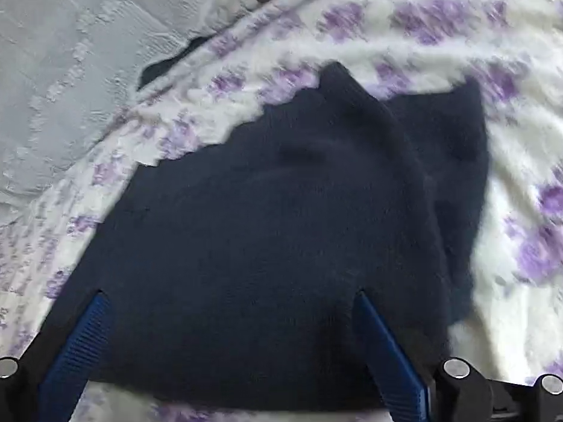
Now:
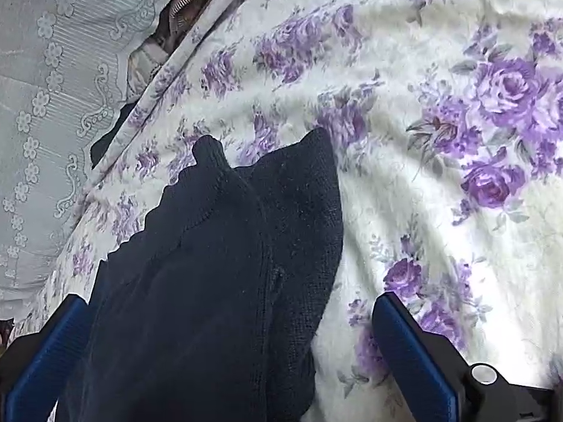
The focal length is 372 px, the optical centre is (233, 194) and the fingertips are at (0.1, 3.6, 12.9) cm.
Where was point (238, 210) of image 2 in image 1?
[377, 130]
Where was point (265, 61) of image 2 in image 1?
[401, 21]
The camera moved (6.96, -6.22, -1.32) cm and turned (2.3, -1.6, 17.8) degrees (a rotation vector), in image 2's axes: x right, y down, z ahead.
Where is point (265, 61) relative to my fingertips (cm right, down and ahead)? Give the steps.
Same point in image 1: (401, 21)
Lens distortion: too large to triangulate
Depth by eye ≈ 26.2 cm
Right of the camera ≈ 2.4 cm
Down from the camera ≈ -9.8 cm
From the fingertips = (right, down, depth) - fingertips = (2.4, -9.8, 26.2) - (0.1, 3.6, 12.9) = (2.3, -13.4, 13.3) cm
Is that point where the fingertips would close? no
